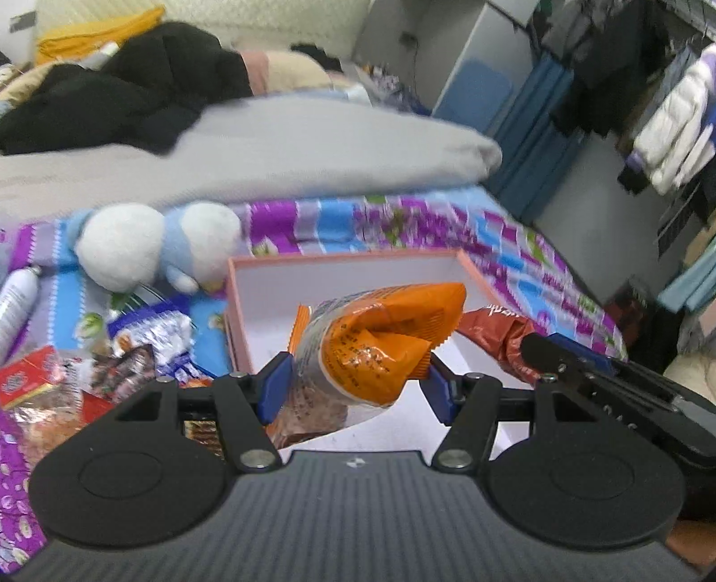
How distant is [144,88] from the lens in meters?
0.526

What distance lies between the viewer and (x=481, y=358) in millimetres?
470

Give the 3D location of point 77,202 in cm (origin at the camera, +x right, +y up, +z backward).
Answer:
(-44.5, 12.7, -38.1)

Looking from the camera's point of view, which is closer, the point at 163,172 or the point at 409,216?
the point at 163,172

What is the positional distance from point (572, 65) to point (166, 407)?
1830mm

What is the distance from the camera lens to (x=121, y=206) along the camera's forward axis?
1.139 feet

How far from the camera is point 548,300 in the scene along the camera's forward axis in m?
0.684

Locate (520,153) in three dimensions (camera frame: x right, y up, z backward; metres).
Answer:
(1.216, 0.957, -2.168)

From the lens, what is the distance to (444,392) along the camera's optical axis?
0.353ft

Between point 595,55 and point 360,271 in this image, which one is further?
point 595,55

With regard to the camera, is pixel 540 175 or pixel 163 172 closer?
pixel 163 172

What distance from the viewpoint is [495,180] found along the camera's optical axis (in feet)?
7.908

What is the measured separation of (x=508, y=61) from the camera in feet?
5.478

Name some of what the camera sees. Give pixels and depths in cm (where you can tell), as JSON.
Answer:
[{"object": "orange snack bag", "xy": [380, 344], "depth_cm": 12.5}, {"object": "white spray can", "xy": [18, 300]}, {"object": "pink-rimmed box", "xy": [339, 265], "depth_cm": 41.3}, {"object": "grey duvet", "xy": [268, 148], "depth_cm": 62.8}]

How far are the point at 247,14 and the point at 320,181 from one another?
54.45 inches

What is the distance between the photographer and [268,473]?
0.056 meters

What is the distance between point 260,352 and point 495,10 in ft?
6.804

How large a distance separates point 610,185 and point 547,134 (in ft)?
1.883
